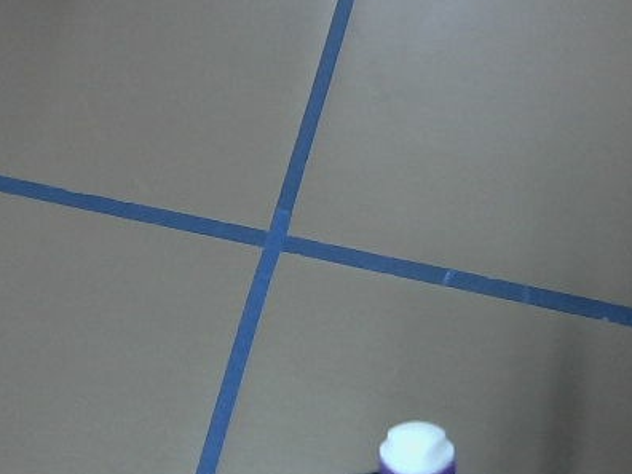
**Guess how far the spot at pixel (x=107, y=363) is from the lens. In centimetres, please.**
42 cm, roughly.

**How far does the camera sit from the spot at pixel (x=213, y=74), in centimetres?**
It's roughly 46 cm from the lens.

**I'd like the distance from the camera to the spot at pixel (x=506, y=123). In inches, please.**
It's roughly 17 in from the lens.

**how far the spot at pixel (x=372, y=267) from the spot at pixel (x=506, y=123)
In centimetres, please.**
I get 11 cm.

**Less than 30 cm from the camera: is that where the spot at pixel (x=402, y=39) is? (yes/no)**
No.

